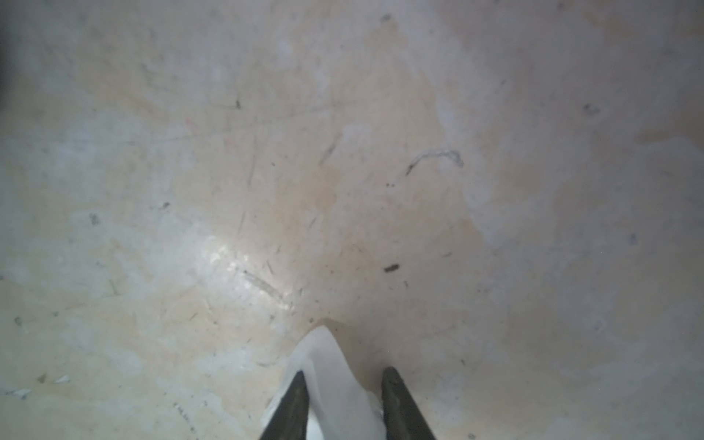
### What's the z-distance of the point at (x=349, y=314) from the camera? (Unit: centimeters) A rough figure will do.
The estimated depth of the point at (x=349, y=314) from the camera is 9 cm.

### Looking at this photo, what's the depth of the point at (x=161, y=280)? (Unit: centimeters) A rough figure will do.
From the lens, the point at (x=161, y=280) is about 9 cm away.

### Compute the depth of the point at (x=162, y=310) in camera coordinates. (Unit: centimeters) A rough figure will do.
In this image, the depth of the point at (x=162, y=310) is roughly 9 cm.

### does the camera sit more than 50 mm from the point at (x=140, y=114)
yes

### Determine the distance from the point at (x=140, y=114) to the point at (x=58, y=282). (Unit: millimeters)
The actual distance between the point at (x=140, y=114) and the point at (x=58, y=282) is close to 67 mm.

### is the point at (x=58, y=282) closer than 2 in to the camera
no

